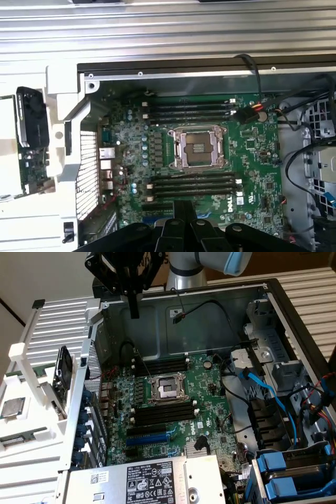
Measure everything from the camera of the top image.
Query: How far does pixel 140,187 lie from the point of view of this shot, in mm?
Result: From where the picture was taken, pixel 140,187 is about 354 mm away.
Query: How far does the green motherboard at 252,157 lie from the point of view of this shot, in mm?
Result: From where the picture was taken, the green motherboard at 252,157 is about 359 mm away.
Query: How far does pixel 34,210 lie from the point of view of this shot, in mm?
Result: From where the picture was taken, pixel 34,210 is about 364 mm away.
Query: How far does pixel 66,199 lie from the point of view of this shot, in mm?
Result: From where the picture was taken, pixel 66,199 is about 202 mm away.
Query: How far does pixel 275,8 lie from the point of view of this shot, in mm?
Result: From where the picture was taken, pixel 275,8 is about 392 mm away.
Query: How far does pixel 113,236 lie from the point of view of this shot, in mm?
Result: From where the picture was taken, pixel 113,236 is about 93 mm away.
